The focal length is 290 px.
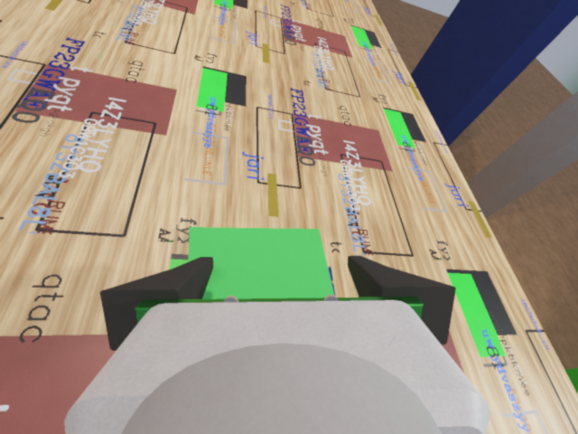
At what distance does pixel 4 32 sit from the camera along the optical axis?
0.257 metres

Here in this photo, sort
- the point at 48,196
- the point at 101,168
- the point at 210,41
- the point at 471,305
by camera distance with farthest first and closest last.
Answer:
the point at 210,41 > the point at 471,305 > the point at 101,168 > the point at 48,196

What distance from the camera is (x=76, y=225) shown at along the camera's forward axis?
18.3cm

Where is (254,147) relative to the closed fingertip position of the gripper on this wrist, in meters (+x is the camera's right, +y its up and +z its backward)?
(-0.028, 0.089, -0.110)

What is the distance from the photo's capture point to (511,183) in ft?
4.829

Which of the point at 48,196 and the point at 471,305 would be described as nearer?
the point at 48,196

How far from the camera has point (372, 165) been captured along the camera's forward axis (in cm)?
30.1

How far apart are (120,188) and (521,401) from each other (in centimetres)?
32.5

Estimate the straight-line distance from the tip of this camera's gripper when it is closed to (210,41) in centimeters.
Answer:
31.4

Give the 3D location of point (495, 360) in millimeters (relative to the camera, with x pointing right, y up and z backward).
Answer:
(156, -108, -215)

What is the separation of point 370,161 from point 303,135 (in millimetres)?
76

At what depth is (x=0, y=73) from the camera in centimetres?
23.0

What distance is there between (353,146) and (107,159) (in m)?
0.230

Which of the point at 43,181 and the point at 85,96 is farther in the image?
the point at 85,96

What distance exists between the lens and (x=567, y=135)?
125.2 cm

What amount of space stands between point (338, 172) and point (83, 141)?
0.706 ft

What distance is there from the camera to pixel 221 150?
0.829 feet

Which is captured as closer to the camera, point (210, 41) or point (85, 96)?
point (85, 96)

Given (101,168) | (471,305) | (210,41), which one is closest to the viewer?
(101,168)

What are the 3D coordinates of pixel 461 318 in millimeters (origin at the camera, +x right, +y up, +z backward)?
(138, -81, -227)

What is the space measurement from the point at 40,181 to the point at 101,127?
6.3 centimetres

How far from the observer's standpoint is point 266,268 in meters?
0.195

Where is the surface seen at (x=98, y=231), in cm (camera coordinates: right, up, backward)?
(-12.3, -0.9, -18.5)

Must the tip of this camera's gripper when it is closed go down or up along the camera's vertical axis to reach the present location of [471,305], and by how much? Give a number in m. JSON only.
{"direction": "down", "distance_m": 0.049}

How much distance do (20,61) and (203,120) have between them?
157mm

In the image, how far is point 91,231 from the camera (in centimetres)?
18.3
